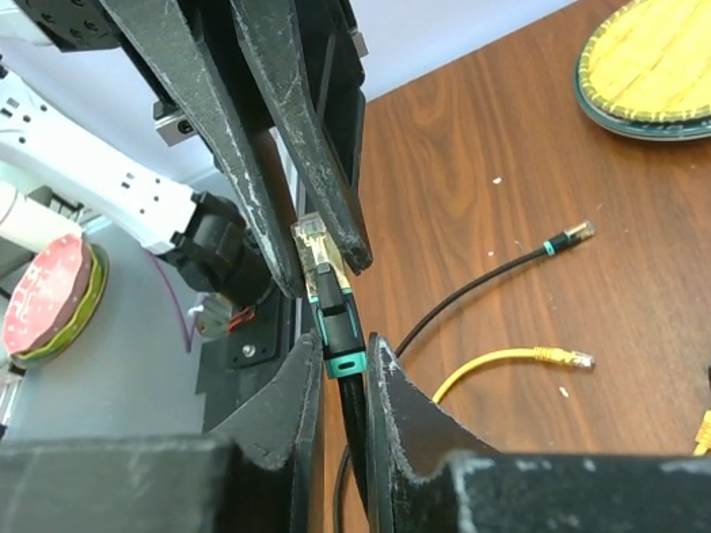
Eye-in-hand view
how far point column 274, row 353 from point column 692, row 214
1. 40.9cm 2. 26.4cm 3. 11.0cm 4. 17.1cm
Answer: 1. 40.9cm
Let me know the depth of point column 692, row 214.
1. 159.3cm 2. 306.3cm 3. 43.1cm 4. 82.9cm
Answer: 3. 43.1cm
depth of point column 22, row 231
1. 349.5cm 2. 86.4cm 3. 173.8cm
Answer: 2. 86.4cm
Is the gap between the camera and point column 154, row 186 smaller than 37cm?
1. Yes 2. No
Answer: 2. No
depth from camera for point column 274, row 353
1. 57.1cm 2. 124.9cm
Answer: 1. 57.1cm
